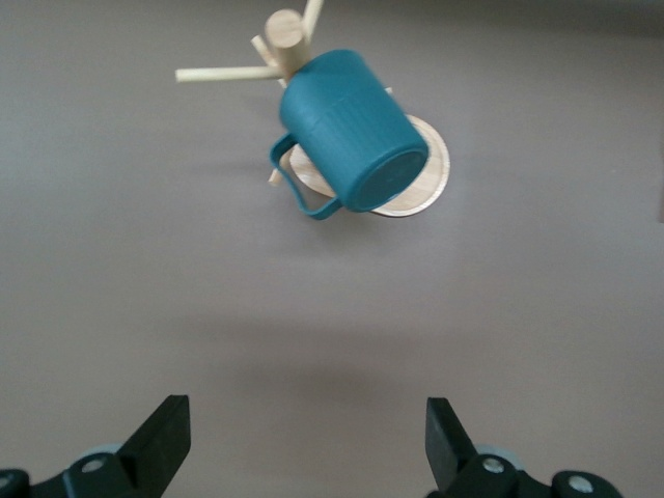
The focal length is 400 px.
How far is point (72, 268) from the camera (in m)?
0.547
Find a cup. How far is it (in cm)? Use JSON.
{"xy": [337, 111], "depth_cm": 27.9}
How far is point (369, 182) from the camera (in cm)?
27.8
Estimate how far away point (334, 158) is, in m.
0.281
